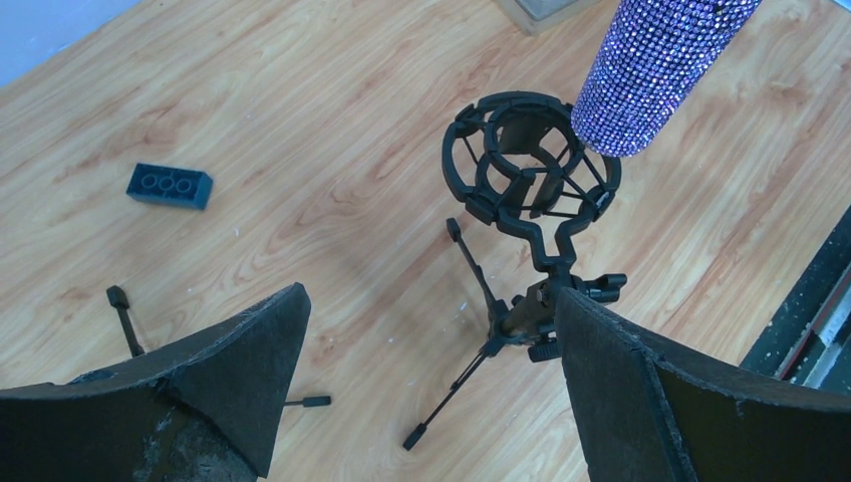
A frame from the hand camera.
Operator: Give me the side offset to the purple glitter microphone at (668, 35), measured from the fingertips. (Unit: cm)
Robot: 7.3 centimetres to the right.
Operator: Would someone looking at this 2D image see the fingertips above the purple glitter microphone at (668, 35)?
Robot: No.
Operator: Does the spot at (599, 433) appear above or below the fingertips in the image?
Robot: Below.
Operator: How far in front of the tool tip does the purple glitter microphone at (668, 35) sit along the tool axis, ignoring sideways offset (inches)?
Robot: 2.0 inches.
